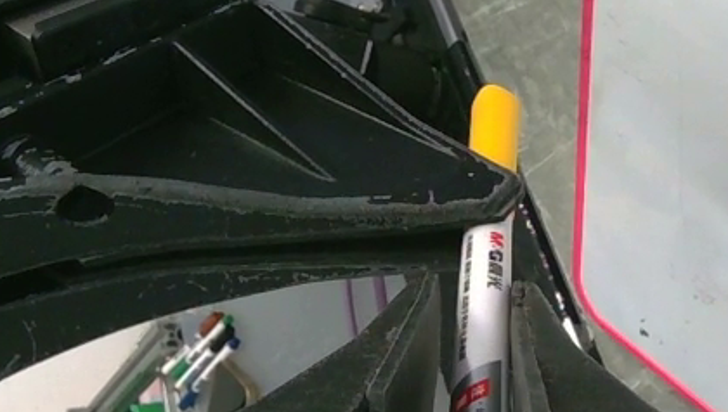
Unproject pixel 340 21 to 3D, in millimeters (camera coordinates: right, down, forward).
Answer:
(-12, -115, 477)

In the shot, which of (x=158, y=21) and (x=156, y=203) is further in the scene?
(x=158, y=21)

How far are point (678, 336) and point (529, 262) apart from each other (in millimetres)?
144

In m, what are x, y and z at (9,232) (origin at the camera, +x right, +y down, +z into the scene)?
(-0.060, 0.005, 0.143)

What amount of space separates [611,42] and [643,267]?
10.9cm

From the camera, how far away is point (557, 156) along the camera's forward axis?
0.459m

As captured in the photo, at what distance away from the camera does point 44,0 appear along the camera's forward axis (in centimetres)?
16.4

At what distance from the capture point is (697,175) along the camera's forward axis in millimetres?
283

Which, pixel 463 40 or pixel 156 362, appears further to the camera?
pixel 156 362

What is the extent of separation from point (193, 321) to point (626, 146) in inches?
24.63

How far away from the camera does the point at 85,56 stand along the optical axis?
161mm

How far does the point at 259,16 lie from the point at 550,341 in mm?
114

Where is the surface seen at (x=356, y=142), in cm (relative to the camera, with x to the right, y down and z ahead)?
(-0.1, -1.4, 16.7)

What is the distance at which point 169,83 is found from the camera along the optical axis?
173 mm

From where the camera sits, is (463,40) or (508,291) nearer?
(508,291)

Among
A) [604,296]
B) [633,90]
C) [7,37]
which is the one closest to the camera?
[7,37]

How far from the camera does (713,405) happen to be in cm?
32.8

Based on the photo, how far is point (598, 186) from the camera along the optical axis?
1.129 feet

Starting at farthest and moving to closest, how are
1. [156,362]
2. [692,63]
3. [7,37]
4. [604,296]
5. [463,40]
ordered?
[156,362]
[463,40]
[604,296]
[692,63]
[7,37]

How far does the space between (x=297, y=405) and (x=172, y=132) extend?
99 millimetres

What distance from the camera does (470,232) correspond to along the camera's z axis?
0.500 feet

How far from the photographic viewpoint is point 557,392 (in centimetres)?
8.5

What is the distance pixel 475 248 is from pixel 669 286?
0.215 meters
